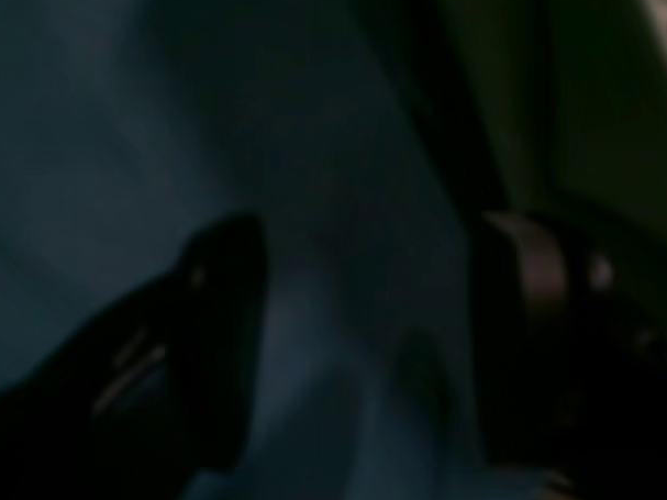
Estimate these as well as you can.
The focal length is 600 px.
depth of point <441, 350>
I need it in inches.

It's roughly 5.2 inches from the lens.

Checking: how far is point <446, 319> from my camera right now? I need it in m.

Estimated at 0.133 meters.

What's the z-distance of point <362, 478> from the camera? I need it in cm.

It's about 12.6 centimeters away.

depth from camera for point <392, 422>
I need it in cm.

13.0 centimeters, roughly.

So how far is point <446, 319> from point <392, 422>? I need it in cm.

It's about 2.6 centimeters.

